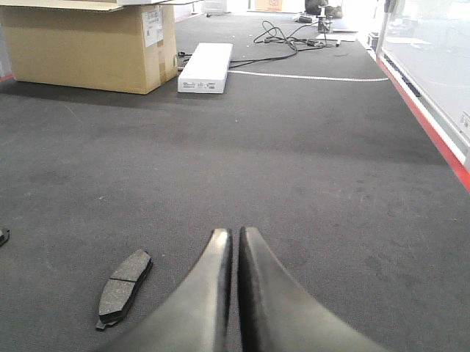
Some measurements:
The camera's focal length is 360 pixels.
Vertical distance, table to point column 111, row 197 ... 0 cm
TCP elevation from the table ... 25 cm
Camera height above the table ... 33 cm
